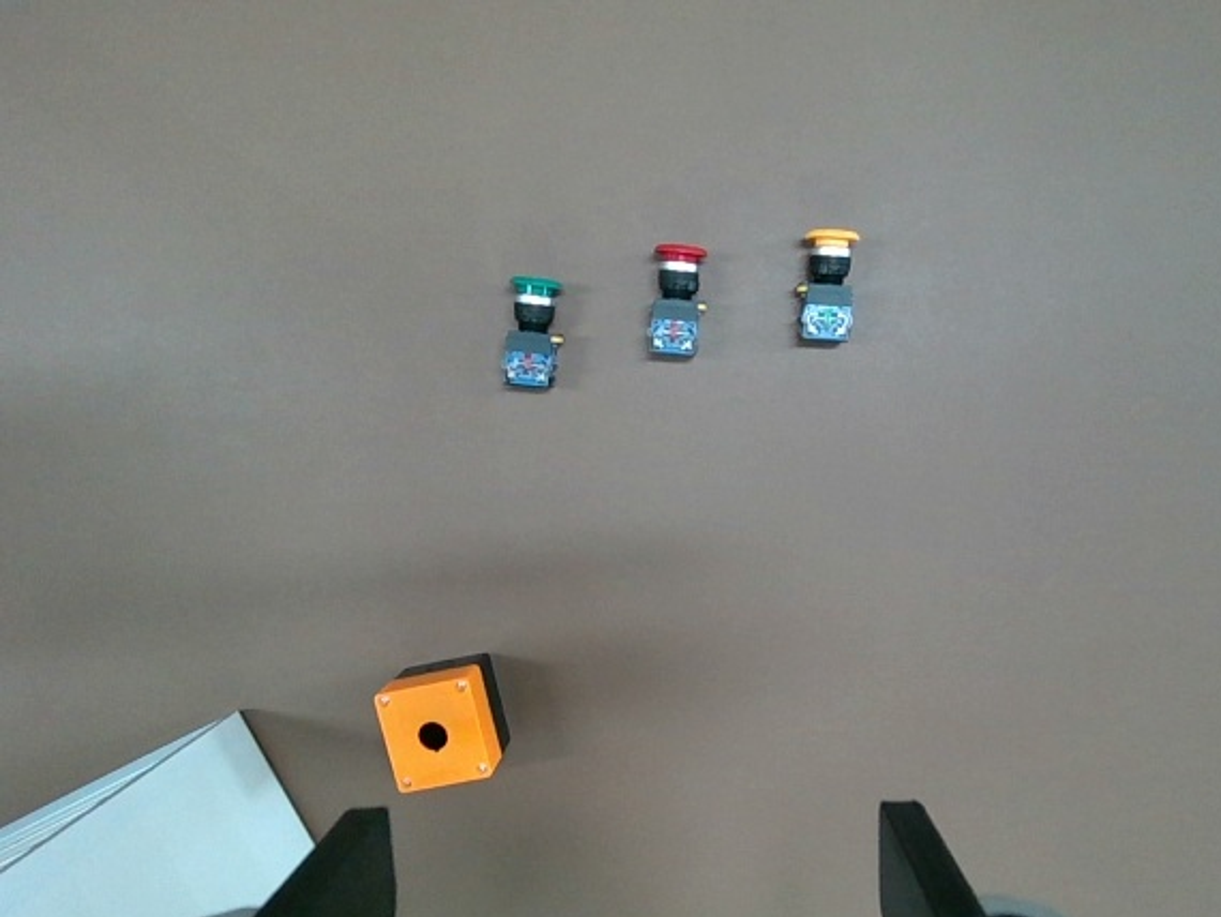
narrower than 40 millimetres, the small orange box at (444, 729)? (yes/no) no
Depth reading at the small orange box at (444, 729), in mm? 613
